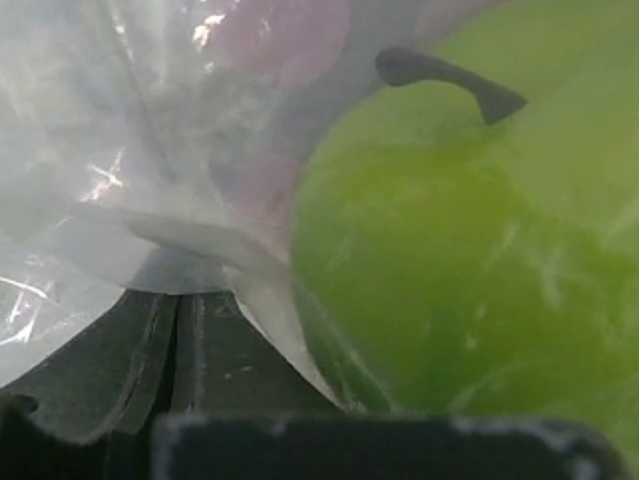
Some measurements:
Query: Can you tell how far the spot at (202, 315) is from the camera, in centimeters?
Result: 10.6
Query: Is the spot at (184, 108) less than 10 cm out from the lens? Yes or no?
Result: No.
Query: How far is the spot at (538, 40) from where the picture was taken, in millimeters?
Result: 122
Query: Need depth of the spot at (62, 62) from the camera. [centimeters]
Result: 15.3
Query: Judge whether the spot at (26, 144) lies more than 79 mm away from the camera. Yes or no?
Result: Yes.
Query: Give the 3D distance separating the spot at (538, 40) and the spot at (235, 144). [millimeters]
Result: 62
